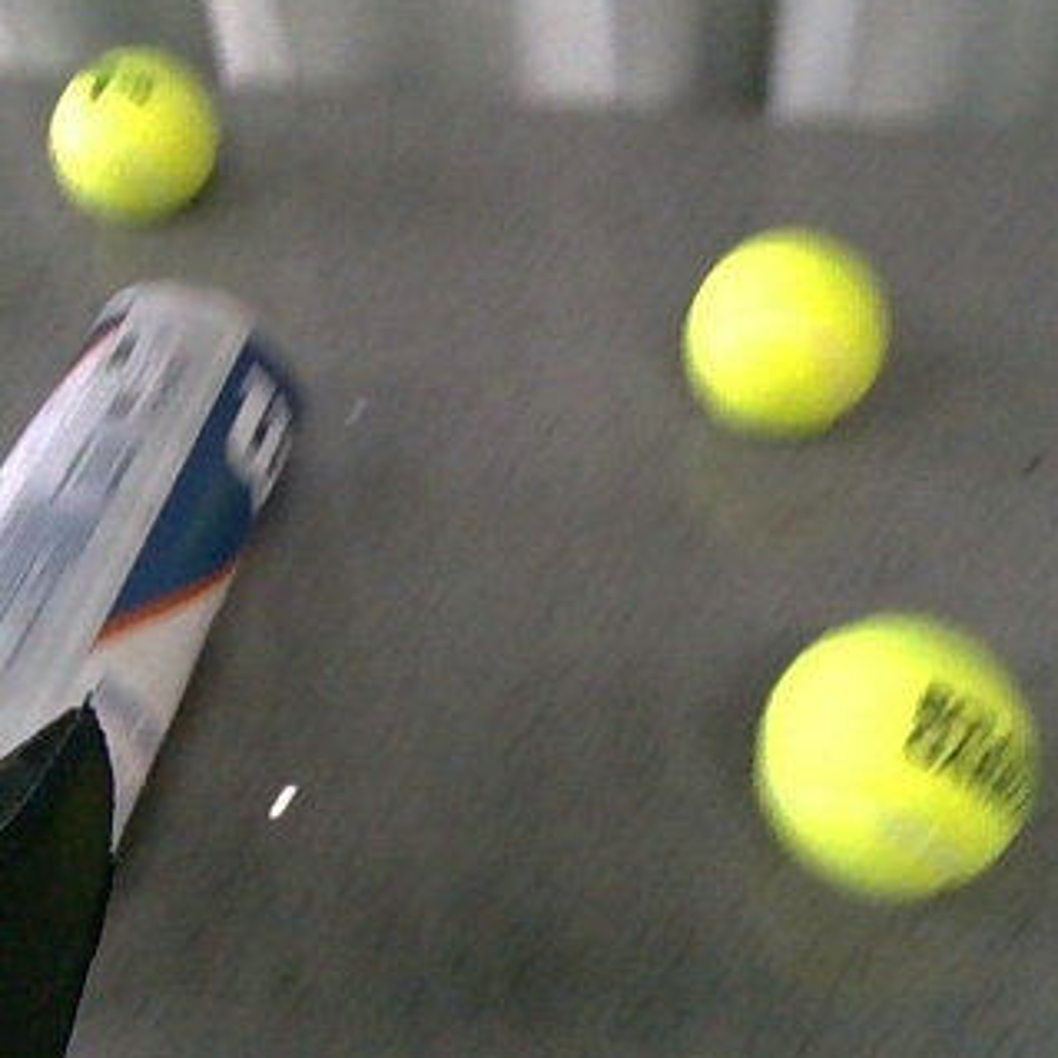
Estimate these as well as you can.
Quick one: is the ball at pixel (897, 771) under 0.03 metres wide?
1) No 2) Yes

1

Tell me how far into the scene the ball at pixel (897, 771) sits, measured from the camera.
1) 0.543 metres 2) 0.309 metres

2

